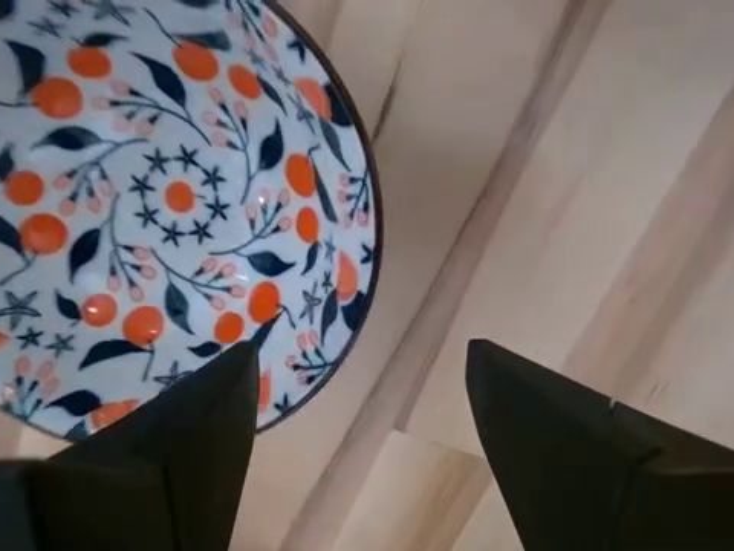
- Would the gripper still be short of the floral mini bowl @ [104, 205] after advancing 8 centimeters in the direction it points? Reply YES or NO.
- NO.
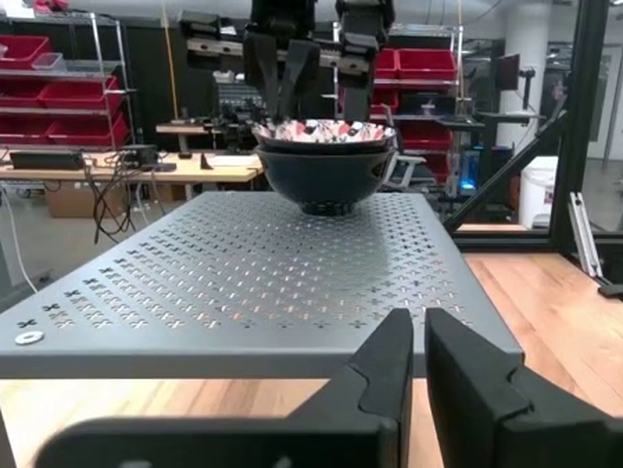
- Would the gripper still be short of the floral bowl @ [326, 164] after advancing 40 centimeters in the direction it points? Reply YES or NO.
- NO.
